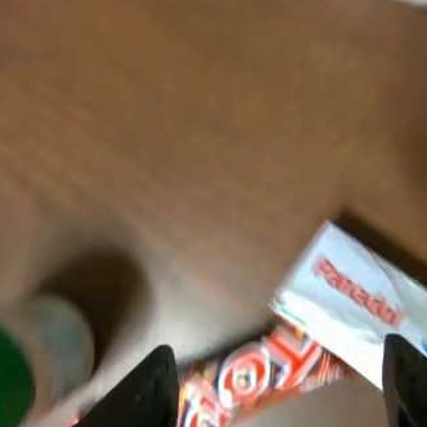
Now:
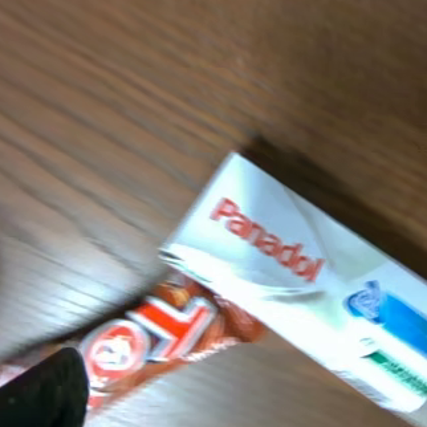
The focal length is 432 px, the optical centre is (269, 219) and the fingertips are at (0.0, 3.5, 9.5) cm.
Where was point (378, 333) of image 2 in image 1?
out of view
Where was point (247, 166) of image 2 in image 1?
[339, 233]
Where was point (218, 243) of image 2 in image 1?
[319, 293]
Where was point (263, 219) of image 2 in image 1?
[354, 276]
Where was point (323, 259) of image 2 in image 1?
[404, 311]
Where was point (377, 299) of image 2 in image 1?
out of view
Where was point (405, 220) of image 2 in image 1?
out of view
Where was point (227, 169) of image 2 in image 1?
[324, 234]
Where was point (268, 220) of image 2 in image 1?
[358, 278]
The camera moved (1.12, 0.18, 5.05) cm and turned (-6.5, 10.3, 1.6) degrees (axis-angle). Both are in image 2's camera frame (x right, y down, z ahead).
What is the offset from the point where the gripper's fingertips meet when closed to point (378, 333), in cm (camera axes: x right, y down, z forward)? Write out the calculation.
In image 1: out of view, so can't triangulate
Depth ≈ 17.3 cm
Right of the camera = (x - centre x) × depth / focal length = (378 - 269) × 17.3 / 432 = 4.4 cm
Down from the camera = (y - centre y) × depth / focal length = (333 - 219) × 17.3 / 432 = 4.6 cm
From the fingertips = (right, down, depth) - fingertips = (4.4, 4.6, 17.3) - (0.0, 3.5, 9.5) = (4.4, 1.1, 7.8) cm
Between the fingers? no
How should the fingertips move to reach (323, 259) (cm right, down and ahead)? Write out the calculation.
In image 1: (404, 311)
Lens distortion: small
Corrected for the turn = (404, 311) rotated by (6.5, -10.3, -1.6) degrees = (323, 256)
Shift in y = 256 - 259 = -3 px, too small to triangulate
Depth ≈ 17.6 cm
Right of the camera = (x - centre x) × depth / focal length = (323 - 269) × 17.6 / 432 = 2.2 cm
Down from the camera = (y - centre y) × depth / focal length = (259 - 219) × 17.6 / 432 = 1.6 cm
From the fingertips = (right, down, depth) - fingertips = (2.2, 1.6, 17.6) - (0.0, 3.5, 9.5) = (2.2, -1.9, 8.1) cm
Between the fingers? no
